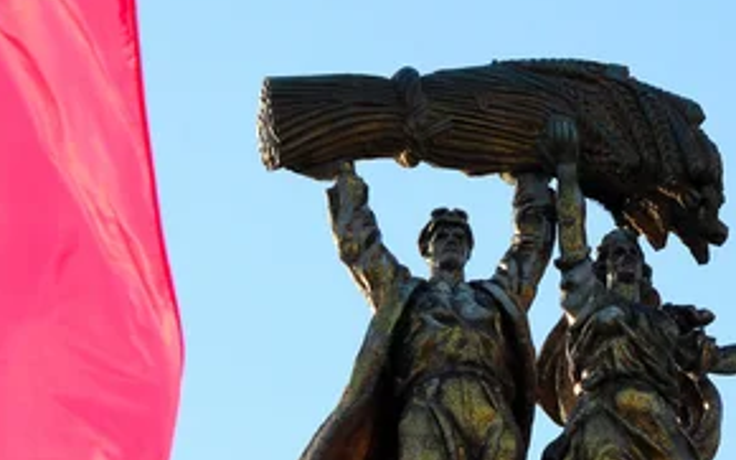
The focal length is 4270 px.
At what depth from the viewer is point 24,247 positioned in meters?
20.0

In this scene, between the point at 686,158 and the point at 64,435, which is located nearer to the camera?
the point at 64,435

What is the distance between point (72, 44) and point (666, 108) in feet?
28.9

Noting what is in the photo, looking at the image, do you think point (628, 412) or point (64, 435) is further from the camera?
point (628, 412)

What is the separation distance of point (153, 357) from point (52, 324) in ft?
1.72

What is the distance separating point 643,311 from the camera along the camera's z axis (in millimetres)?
27923

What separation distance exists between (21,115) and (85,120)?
0.38 metres

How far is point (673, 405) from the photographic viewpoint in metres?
27.6

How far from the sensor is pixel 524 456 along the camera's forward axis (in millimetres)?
27178

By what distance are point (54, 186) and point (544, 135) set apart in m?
8.65

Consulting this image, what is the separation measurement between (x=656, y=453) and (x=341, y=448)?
2.01m

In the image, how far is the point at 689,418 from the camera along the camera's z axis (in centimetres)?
2819

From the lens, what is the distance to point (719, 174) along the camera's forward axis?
28.9 meters

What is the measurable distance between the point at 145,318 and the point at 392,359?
24.3 ft

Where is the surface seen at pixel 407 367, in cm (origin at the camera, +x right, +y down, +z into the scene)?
(25, 88, 2742)

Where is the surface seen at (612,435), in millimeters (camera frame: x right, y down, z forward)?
(1560, 1310, 27192)

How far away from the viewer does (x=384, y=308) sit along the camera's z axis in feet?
91.0

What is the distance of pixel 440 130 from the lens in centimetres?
2839

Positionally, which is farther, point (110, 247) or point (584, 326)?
point (584, 326)

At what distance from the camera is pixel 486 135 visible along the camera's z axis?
28509 millimetres

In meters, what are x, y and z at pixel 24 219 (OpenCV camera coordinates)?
(-1.61, -0.05, 20.11)
